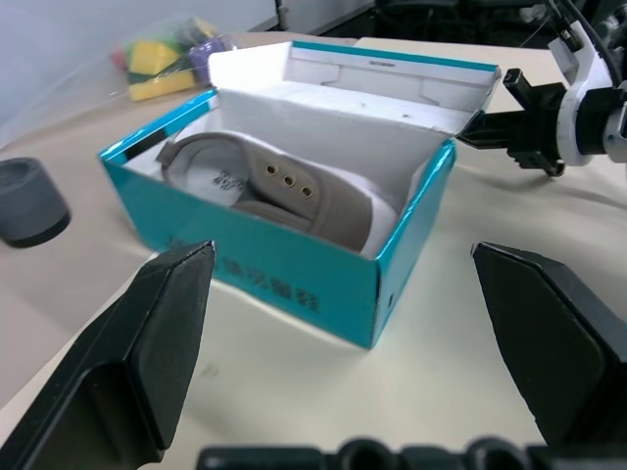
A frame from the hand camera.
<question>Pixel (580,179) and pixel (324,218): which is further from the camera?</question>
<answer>Pixel (580,179).</answer>
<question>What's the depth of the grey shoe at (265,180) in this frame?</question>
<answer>256 mm.</answer>
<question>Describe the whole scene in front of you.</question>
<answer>An open teal box with a white interior sits on a pale tabletop, with a greyish shoe-like item inside it. Black gripper fingers reach in from the left and right edges, and another robotic gripper is near the box's lid on the right. A dark cylinder and a clear plastic bag with colourful items are on the left.</answer>
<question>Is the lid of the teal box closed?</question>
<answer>No, the lid is open.</answer>
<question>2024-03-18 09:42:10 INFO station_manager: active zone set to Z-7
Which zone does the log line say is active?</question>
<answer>Z-7</answer>
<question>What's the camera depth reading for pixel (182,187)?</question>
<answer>286 mm.</answer>
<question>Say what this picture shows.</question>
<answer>It shows an open teal box holding a grey shoe-like item on a pale table, with robot grippers around it.</answer>
